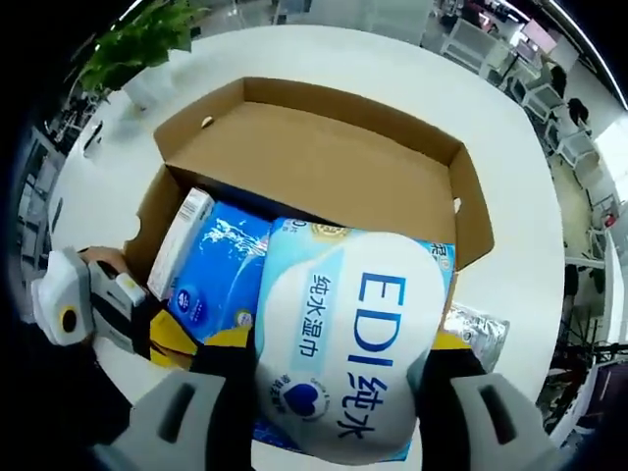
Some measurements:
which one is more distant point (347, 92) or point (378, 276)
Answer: point (347, 92)
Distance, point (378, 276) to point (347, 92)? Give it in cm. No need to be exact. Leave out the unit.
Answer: 22
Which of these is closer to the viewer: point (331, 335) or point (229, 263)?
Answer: point (331, 335)
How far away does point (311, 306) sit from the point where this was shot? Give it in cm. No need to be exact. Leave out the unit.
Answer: 8
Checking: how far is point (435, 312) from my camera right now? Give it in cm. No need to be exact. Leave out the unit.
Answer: 7
